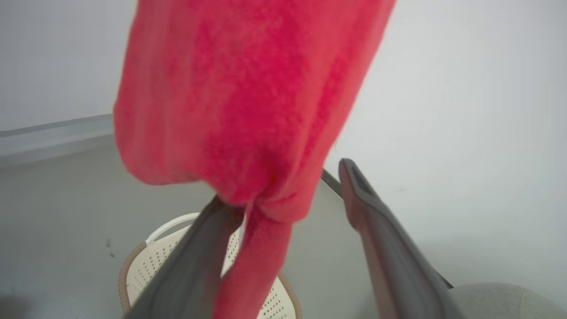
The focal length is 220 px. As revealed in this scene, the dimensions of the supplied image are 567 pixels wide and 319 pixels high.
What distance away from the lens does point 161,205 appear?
604 millimetres

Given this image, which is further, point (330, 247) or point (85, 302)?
point (330, 247)

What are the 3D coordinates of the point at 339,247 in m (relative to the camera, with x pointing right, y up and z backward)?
(0.175, -0.283, -0.690)

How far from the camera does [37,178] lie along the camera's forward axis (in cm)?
54.6

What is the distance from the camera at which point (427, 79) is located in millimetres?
535

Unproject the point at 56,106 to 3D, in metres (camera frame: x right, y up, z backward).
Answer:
(-0.652, 0.148, -0.599)

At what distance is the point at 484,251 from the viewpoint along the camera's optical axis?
54.0 cm

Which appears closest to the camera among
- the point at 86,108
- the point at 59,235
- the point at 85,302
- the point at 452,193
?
the point at 85,302

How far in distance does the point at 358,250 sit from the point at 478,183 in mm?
377

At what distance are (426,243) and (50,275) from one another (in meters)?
0.92

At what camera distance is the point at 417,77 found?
1.803ft

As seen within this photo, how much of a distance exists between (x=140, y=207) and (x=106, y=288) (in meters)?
0.20

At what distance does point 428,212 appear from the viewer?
0.62 metres

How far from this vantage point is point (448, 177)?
21.95 inches

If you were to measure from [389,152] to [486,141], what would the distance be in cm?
22.2

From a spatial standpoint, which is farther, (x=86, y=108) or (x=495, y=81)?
(x=86, y=108)

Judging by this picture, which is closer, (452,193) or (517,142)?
(517,142)

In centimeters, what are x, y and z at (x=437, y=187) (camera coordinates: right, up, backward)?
(41.3, -7.9, -58.2)

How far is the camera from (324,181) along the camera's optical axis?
85.3cm

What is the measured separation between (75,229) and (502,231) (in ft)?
3.31

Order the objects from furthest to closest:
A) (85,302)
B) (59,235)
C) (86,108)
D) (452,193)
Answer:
(86,108) > (452,193) > (59,235) > (85,302)

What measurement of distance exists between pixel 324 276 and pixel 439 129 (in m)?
0.49

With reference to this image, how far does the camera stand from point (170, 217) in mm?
586
